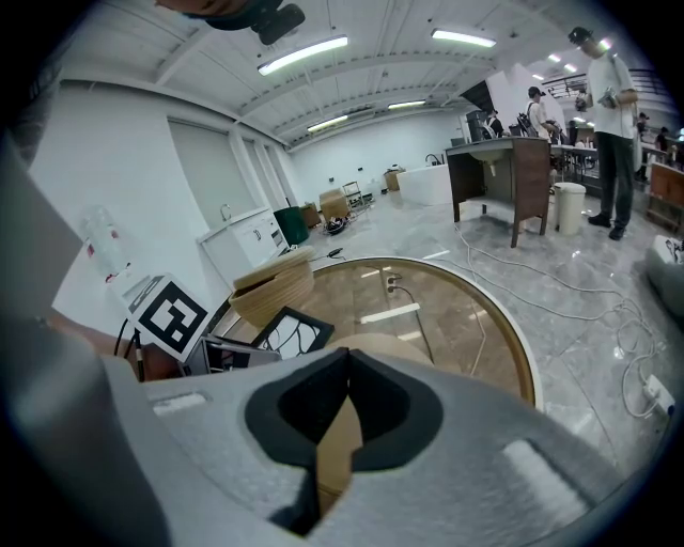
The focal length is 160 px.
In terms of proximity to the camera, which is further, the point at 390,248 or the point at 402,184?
the point at 402,184

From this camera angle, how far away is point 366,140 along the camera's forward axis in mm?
4405

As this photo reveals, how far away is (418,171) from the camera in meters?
2.348

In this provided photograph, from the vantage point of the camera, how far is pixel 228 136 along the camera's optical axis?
2239 mm

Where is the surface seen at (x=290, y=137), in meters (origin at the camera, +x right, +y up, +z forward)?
(-1.782, 4.157, 4.232)

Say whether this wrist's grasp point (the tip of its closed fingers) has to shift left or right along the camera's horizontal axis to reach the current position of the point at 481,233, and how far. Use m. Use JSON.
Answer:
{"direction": "right", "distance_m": 1.215}

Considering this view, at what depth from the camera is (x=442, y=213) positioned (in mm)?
1912

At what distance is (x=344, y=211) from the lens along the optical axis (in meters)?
3.513

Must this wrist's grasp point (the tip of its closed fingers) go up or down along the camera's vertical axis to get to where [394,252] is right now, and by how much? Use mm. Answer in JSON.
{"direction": "up", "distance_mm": 179}

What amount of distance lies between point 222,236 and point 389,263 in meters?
1.655

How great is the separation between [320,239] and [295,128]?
361.8 cm

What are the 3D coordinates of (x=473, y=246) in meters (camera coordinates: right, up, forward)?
(1.006, 0.160, 1.073)

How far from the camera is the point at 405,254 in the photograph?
130.9 centimetres

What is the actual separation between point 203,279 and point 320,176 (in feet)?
15.928

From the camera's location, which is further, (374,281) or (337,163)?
(337,163)

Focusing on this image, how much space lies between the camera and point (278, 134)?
352.8 centimetres

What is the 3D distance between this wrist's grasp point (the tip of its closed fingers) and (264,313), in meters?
0.269

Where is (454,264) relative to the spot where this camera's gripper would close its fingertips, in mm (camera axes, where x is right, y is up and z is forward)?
(746, 68, 872)

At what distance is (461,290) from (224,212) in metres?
2.508

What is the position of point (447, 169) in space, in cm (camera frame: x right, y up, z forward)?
(156.5, 150.4, 203.7)

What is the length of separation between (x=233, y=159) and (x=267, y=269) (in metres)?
3.532

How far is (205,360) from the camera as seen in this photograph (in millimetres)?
135

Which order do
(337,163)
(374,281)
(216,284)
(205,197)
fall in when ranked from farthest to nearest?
(337,163)
(205,197)
(216,284)
(374,281)

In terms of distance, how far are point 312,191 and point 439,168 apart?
4.208m

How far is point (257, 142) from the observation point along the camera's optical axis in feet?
10.275

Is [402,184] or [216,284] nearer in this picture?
[216,284]

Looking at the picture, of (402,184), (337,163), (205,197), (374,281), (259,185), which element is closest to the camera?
(374,281)
